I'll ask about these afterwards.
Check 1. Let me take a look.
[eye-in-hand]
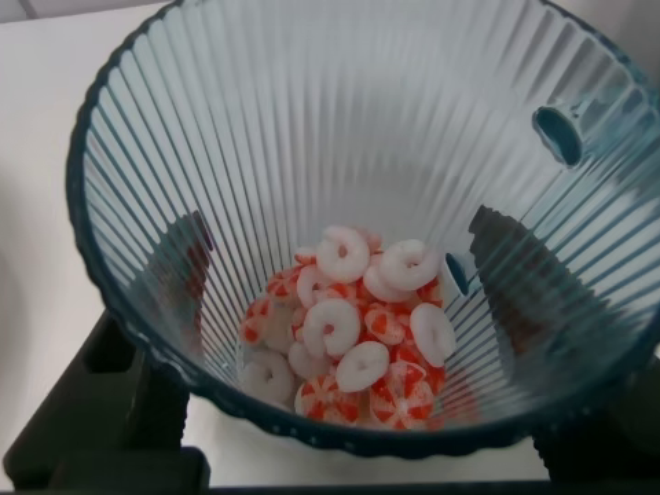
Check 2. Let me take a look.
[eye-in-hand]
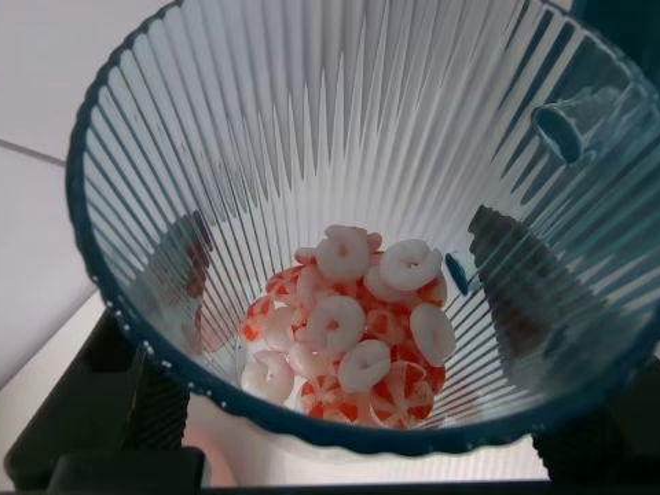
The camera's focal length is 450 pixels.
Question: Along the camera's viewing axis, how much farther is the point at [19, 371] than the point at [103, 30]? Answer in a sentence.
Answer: Relative to the camera, the point at [19, 371] is deeper than the point at [103, 30] by 24 centimetres.

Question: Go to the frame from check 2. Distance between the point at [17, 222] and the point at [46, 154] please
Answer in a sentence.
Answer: The segment joining the point at [17, 222] and the point at [46, 154] has a length of 8 centimetres.

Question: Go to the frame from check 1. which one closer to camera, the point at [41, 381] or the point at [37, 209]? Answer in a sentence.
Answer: The nearer to the camera, of the point at [41, 381] and the point at [37, 209], is the point at [41, 381].

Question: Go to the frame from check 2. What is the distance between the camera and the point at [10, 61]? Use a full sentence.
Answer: The distance from the camera to the point at [10, 61] comes out to 26 centimetres.

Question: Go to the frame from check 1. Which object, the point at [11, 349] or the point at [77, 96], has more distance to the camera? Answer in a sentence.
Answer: As for the point at [11, 349] and the point at [77, 96], the farther away is the point at [77, 96].

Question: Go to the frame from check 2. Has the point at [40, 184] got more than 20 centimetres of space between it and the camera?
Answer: yes

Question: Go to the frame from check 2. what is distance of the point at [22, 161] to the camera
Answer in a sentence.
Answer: The range from the camera to the point at [22, 161] is 31 centimetres.

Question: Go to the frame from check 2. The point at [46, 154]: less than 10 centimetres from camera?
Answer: no

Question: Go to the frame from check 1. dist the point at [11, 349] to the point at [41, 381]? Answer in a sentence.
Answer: Measured point to point, the point at [11, 349] and the point at [41, 381] are 2 centimetres apart.

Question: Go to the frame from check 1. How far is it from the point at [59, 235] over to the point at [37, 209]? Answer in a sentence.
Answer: The distance from the point at [59, 235] to the point at [37, 209] is 2 centimetres.

